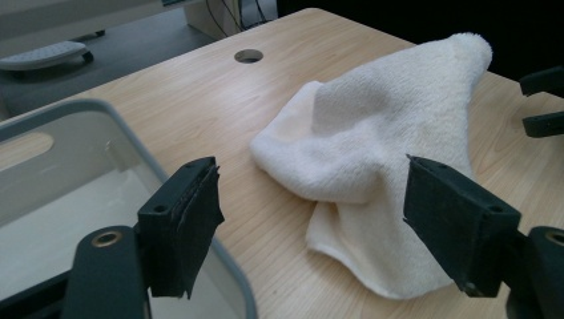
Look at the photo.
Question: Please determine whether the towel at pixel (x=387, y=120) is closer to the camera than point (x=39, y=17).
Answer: yes

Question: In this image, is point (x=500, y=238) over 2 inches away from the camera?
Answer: yes

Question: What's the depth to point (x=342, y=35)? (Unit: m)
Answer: 0.540 metres

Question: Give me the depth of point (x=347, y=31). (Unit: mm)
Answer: 552 millimetres

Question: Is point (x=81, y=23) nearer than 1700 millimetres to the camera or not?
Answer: yes

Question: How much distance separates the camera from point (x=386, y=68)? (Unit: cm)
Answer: 20.9 centimetres

